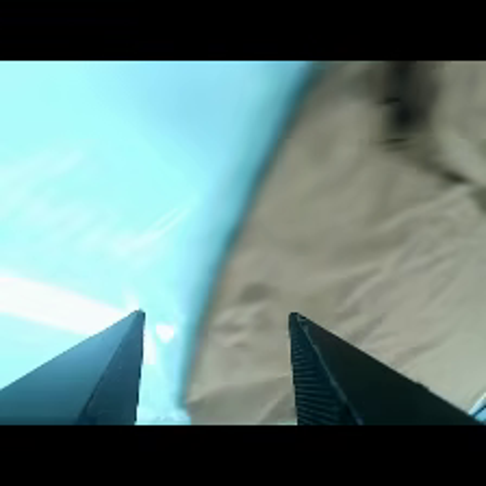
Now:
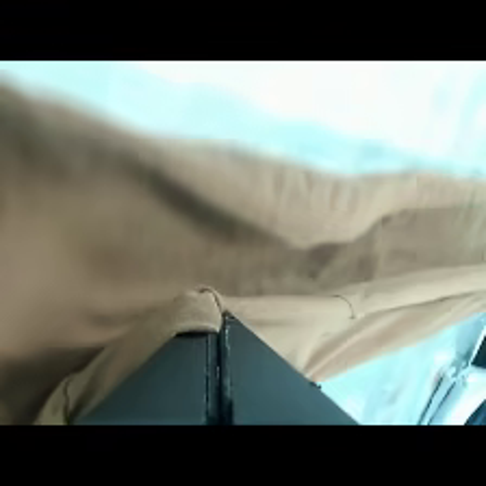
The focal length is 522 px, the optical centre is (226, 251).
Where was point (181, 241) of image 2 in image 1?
out of view
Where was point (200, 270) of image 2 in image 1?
out of view
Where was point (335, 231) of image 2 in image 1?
out of view
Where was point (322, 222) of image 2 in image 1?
out of view
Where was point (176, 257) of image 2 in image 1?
out of view
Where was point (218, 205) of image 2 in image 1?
out of view
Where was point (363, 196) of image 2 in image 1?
out of view
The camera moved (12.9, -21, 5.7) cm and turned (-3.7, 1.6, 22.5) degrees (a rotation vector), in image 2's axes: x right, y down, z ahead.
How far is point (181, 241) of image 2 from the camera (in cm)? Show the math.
In image 1: out of view, so can't triangulate
Estimated depth ≈ 26.0 cm
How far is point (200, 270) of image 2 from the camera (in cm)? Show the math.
In image 1: out of view, so can't triangulate
Estimated depth ≈ 28.1 cm
